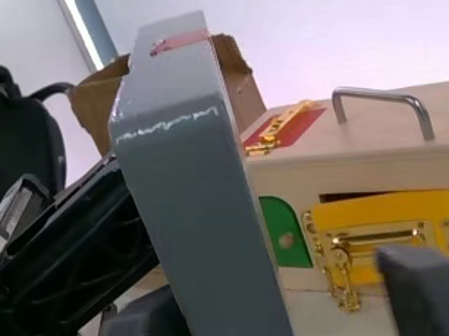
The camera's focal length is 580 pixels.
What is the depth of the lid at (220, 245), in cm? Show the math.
True size ≈ 1.6 cm
Edges: (162, 262), (265, 233)
Size in pixels = √((265 - 162)² + (262 - 233)²) = 107 px
Distance from the camera = focal length · true size / size in pixels = 580 · 1.6 / 107 = 8.7 cm
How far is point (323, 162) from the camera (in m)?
0.415
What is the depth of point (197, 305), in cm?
9.0
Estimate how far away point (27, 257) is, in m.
0.145
